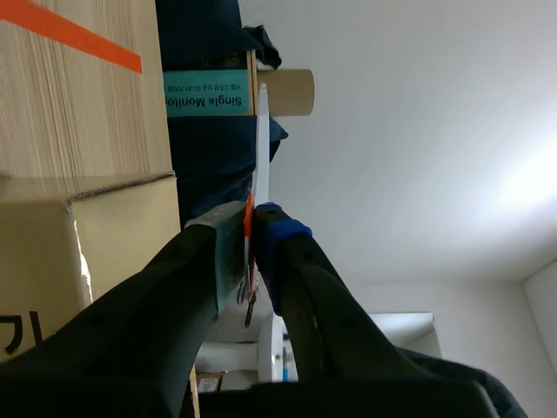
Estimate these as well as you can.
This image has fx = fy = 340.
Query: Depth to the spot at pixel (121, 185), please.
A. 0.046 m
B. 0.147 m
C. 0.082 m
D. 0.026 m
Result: B
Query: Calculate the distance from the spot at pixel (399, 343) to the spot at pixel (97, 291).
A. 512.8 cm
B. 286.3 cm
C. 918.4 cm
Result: B
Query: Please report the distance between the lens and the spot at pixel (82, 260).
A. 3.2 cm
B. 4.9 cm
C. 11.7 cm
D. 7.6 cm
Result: C
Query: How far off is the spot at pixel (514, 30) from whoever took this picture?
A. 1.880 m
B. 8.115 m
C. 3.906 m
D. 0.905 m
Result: D
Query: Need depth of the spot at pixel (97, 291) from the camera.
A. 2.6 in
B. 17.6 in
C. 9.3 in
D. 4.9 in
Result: D
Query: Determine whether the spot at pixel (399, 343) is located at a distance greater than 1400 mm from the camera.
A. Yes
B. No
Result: A
